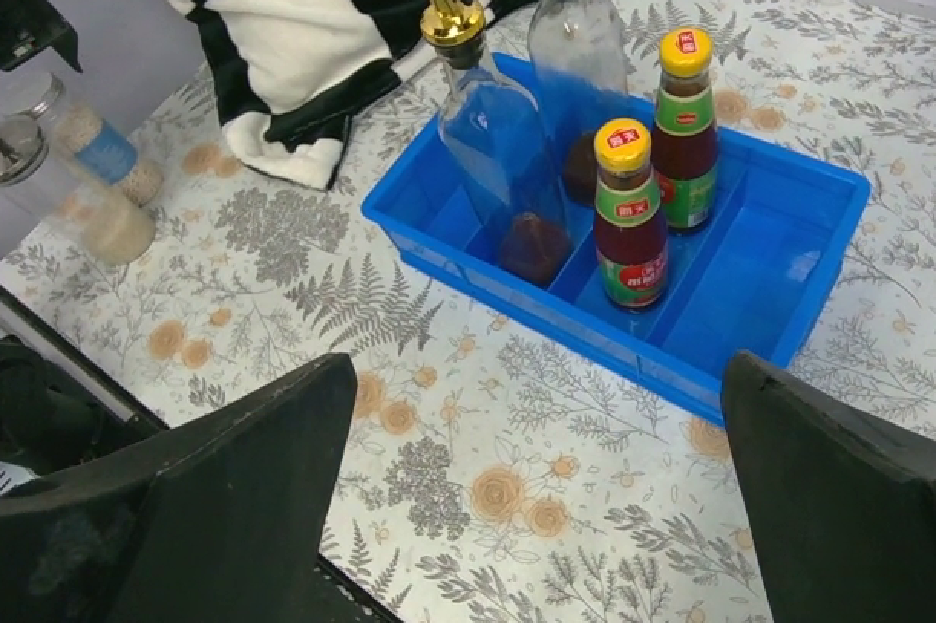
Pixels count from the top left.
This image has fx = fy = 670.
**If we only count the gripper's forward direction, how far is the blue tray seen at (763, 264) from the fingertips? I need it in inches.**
10.9

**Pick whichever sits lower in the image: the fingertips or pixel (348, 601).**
pixel (348, 601)

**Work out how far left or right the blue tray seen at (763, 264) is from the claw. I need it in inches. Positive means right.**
+7.3

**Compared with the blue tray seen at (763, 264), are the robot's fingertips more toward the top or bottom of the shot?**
bottom

